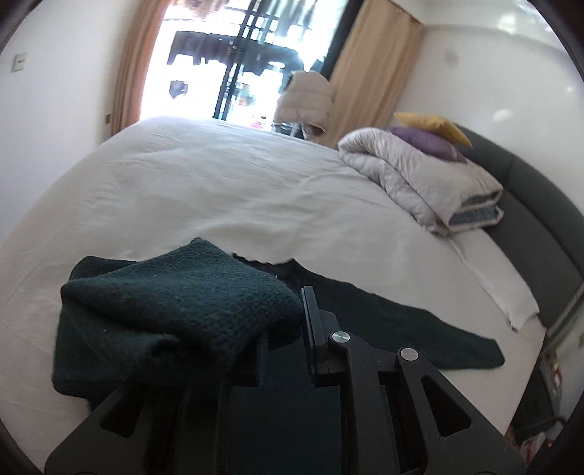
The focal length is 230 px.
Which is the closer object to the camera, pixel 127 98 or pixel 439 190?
pixel 439 190

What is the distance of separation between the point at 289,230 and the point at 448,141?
1.027 metres

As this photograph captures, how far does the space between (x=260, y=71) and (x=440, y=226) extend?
2835 millimetres

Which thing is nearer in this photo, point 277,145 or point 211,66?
point 277,145

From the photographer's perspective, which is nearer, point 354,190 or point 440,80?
point 354,190

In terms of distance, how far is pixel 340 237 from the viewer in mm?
575

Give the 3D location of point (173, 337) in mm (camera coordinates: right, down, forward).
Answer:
(-38, 34, 63)

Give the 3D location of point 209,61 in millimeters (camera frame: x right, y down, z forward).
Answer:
(-1071, -2386, 2324)

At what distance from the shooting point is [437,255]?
2.431ft

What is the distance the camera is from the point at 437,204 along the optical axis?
0.734 metres

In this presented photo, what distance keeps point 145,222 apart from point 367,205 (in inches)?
29.68

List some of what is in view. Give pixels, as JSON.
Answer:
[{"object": "dark headboard", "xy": [529, 204]}]

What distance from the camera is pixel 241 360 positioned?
69 millimetres

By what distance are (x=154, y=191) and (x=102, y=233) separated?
18.0 centimetres

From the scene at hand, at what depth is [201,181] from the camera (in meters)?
0.564

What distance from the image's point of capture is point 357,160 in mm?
1166

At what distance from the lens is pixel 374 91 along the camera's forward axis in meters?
1.817

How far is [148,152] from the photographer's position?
0.605 metres
